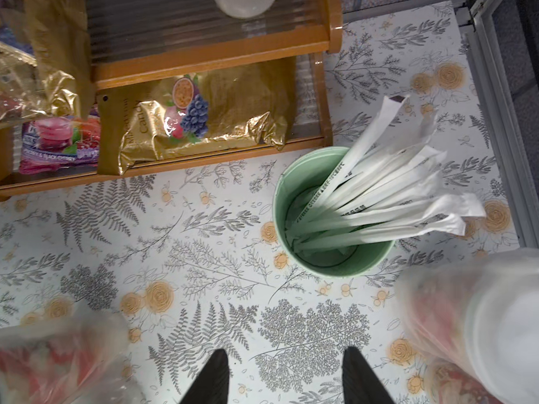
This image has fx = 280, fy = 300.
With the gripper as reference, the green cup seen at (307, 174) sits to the right.
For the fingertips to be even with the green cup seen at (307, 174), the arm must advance 20 cm.
